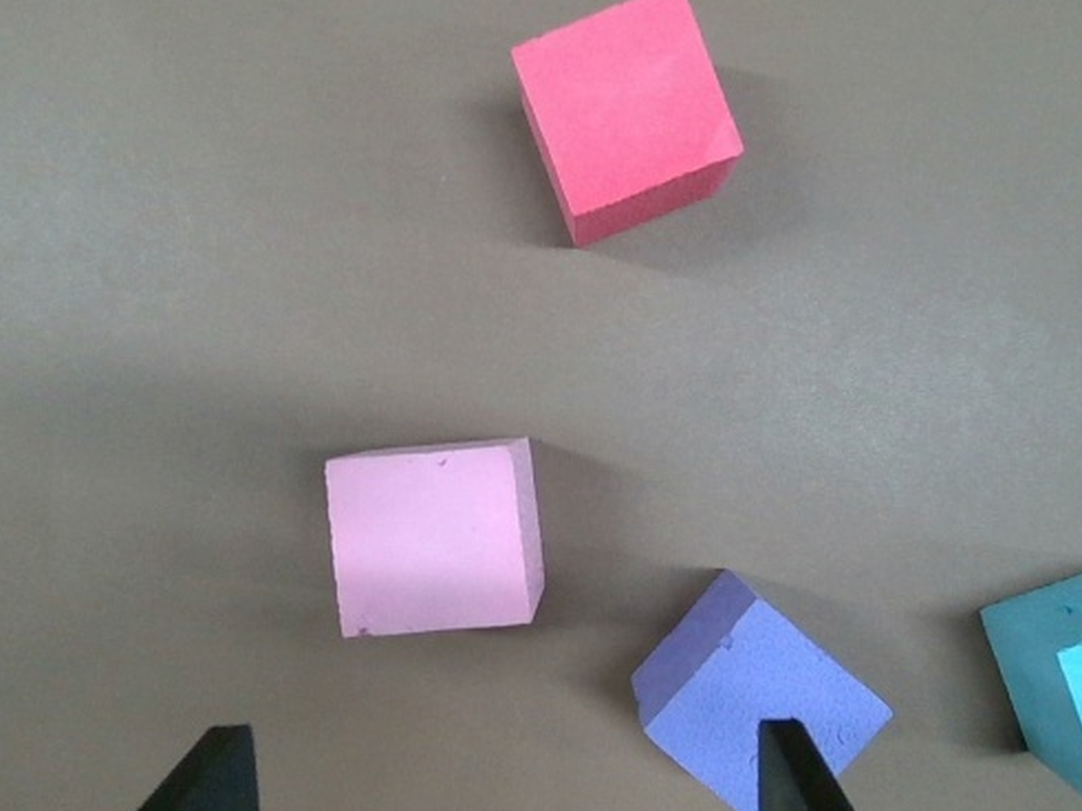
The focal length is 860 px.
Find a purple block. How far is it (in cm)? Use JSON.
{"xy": [756, 695], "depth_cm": 27.5}
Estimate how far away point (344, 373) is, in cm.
33.9
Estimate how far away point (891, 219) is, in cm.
33.0
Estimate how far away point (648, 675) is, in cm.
31.7
